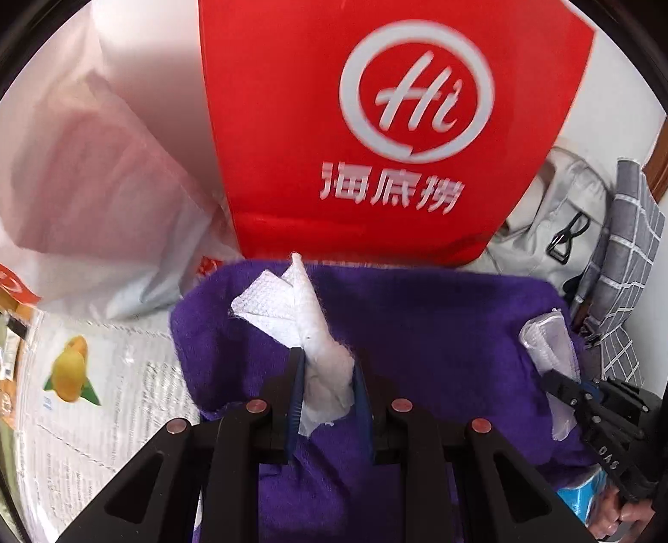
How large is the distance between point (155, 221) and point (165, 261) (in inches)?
1.30

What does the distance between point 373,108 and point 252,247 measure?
5.66 inches

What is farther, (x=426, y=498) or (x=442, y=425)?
(x=442, y=425)

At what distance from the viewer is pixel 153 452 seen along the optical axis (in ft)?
0.149

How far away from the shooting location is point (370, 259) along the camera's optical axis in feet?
0.722

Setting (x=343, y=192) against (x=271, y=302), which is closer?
(x=271, y=302)

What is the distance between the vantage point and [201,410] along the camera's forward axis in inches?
4.63

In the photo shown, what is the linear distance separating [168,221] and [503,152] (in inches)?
9.09

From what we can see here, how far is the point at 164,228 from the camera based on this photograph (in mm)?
154

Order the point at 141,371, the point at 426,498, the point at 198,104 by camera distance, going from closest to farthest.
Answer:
the point at 426,498 < the point at 141,371 < the point at 198,104

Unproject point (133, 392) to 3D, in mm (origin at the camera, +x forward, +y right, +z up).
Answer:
(142, -154, -90)

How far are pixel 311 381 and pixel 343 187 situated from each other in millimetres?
117

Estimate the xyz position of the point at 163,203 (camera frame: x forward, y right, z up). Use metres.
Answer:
(0.147, -0.114, 0.048)

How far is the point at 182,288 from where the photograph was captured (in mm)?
182

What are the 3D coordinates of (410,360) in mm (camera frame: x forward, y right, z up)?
(187, 59, -67)

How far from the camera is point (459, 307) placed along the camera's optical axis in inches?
8.31

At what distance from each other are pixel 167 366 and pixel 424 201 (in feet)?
0.732

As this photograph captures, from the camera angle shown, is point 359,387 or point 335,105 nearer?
point 359,387

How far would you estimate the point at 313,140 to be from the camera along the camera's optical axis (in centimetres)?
13.6

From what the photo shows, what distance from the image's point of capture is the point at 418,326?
20.2 centimetres

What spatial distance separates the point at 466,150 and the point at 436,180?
0.030m

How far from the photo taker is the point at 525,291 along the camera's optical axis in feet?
0.702

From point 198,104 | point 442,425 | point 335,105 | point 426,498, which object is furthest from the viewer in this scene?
point 198,104
